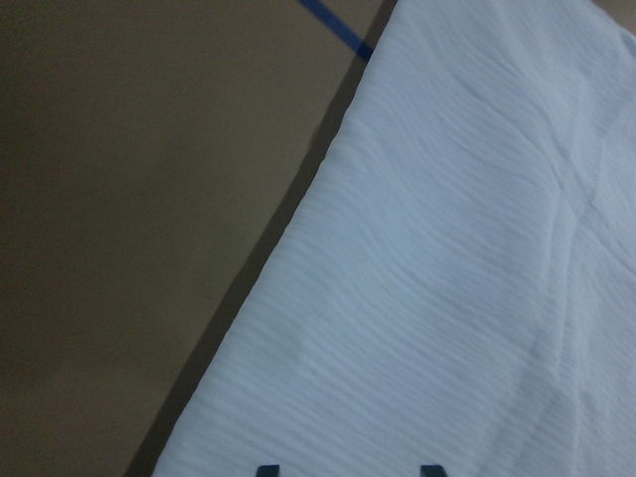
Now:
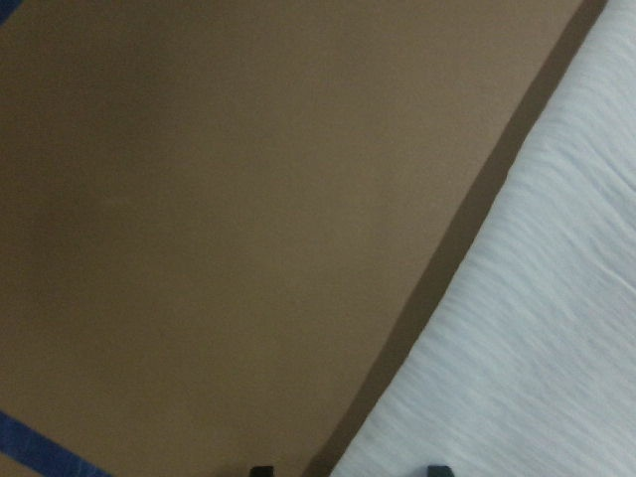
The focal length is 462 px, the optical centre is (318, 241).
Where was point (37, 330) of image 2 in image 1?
out of view
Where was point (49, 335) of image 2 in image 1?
out of view
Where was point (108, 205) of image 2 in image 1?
out of view
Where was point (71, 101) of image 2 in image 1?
out of view
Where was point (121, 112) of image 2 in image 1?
out of view
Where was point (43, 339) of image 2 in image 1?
out of view
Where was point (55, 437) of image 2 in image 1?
out of view
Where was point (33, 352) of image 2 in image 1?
out of view
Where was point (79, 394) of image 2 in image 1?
out of view
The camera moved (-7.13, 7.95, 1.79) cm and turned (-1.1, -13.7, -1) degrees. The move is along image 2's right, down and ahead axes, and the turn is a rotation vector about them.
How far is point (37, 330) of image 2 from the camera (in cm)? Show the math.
In image 1: out of view, so can't triangulate
Depth by eye: about 14.3 cm
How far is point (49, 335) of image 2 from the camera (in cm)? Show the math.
In image 1: out of view, so can't triangulate
Depth by eye: about 14.4 cm
